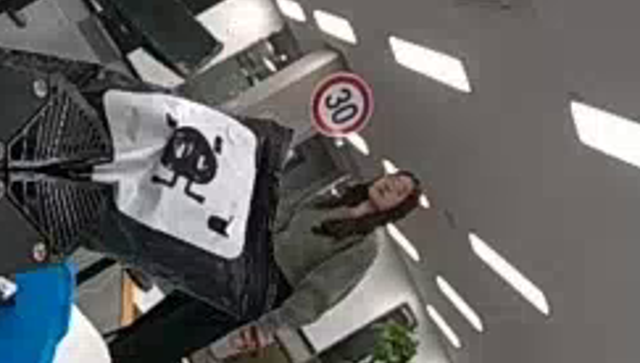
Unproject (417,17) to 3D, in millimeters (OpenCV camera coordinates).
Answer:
(701, -1199, 4167)

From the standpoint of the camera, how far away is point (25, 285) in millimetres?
612

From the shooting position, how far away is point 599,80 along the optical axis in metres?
2.808

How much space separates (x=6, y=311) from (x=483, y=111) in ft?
12.572

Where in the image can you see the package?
(180, 169)

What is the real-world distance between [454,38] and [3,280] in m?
3.657

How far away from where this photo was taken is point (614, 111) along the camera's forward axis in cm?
281.5

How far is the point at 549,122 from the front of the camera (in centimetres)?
339.2

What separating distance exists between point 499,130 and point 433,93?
0.833 meters

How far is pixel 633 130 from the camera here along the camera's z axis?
8.911ft

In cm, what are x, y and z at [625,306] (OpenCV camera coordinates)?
(189.0, 77.6, 366.6)

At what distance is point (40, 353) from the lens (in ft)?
1.702

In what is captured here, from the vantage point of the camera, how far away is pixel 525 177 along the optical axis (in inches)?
157.60

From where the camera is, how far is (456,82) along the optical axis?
4101 mm
